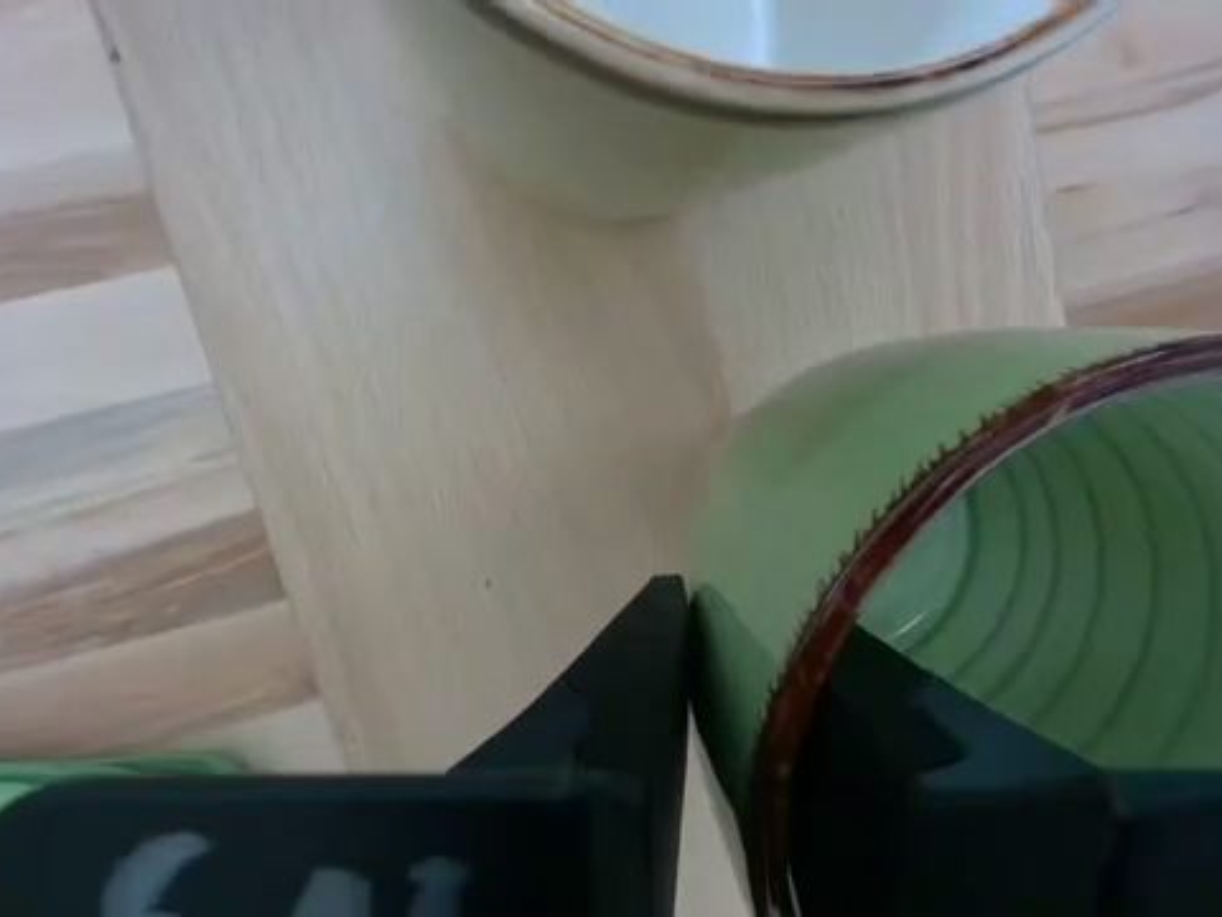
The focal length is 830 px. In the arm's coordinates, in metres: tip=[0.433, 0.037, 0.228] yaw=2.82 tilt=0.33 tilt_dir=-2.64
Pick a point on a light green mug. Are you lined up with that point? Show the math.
Light green mug: pixel (1037, 587)
Spot straight below the gripper: (595, 507)
Error right in the picture ≈ 0.060 m
Error up in the picture ≈ -0.003 m
Picture right, in the arm's axes = (cos(yaw), sin(yaw)) = (cos(2.82), sin(2.82)) = (-0.949, 0.316)
Picture up, in the arm's axes = (-sin(yaw), cos(yaw)) = (-0.316, -0.949)
Move = error right × picture right + error up × picture up = 0.060 × (-0.949, 0.316) + (-0.003) × (-0.316, -0.949) = (-0.056, 0.022) m
Target = tip + move = (0.433, 0.037) + (-0.056, 0.022) = (0.377, 0.059) m
Length of the move = √((-0.056)² + 0.022²) = 0.060 m
Lined up (within 0.02 m)? 0.060 ≥ 0.02, so no
